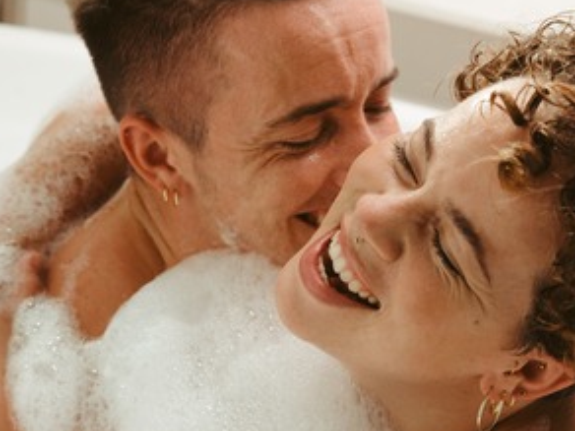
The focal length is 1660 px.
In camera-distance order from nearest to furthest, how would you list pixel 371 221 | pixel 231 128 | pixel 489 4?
pixel 371 221 < pixel 231 128 < pixel 489 4

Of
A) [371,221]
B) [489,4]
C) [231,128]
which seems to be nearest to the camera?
[371,221]

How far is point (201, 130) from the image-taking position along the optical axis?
63.6 inches

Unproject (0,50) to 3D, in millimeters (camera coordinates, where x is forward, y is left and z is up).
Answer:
(2352, 406, 234)

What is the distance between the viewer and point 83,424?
65.6 inches

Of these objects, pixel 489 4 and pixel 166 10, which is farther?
pixel 489 4

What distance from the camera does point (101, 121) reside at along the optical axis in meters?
1.91

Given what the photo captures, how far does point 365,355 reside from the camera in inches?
55.0

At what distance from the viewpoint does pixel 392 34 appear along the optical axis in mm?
2432

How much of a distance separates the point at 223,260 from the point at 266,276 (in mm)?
50

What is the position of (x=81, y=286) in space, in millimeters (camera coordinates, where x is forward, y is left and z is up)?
(1772, 221, -76)

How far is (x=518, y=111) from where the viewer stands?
1270 millimetres

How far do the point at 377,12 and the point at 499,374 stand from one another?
42cm

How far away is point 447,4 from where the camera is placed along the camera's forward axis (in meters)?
2.41

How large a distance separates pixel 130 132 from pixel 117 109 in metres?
0.05

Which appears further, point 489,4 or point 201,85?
point 489,4

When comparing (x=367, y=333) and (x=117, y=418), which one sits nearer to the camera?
(x=367, y=333)

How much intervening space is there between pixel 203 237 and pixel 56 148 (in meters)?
0.27

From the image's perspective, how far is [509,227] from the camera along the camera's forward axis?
1259mm

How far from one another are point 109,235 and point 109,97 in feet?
0.55

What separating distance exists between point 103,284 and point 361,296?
462 millimetres

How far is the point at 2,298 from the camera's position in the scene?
180 cm

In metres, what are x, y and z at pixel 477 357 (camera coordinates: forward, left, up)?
(1.33, -0.15, -0.11)
